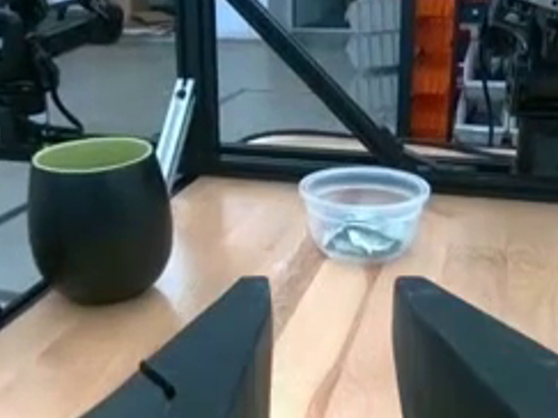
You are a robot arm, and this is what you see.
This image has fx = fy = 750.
How much distance lies between point (72, 350) and point (515, 217), point to point, in mm? Answer: Around 413 mm.
Report the depth value at point (214, 361). Measure in mm. Answer: Looks like 77 mm.
Could you work out the distance between point (366, 285) and point (453, 409), in mm? Answer: About 475 mm, straight-line.
How far is point (366, 285) from me, looking through this camera, in mm? Answer: It's about 554 mm away.
Estimate the distance that separates point (214, 361) and point (485, 274). Measure in mm. Answer: Estimated: 520 mm.
